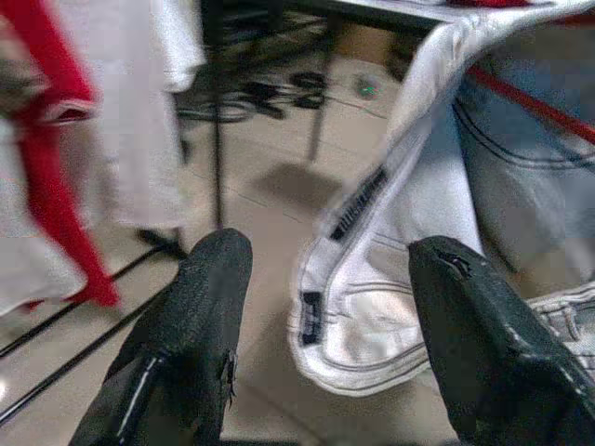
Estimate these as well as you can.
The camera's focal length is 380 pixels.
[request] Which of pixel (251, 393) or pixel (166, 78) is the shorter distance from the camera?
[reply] pixel (166, 78)
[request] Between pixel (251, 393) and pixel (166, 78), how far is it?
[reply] 61.9 centimeters
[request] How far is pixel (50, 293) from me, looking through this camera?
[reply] 59.5 centimeters
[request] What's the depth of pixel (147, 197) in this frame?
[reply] 73.0 centimeters
